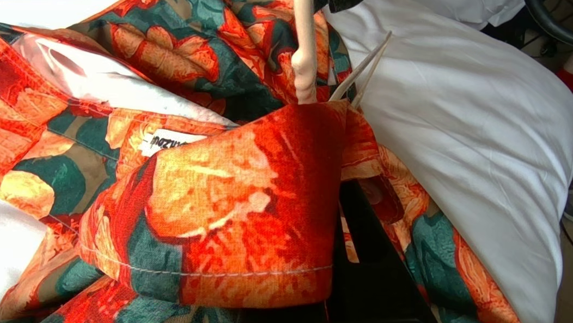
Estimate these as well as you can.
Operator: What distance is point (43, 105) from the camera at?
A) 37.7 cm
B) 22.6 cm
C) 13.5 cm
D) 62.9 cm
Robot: B)
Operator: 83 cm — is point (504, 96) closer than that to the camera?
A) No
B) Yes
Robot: B)
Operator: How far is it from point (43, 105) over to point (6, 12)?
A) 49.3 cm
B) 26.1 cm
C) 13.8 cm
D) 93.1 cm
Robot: C)
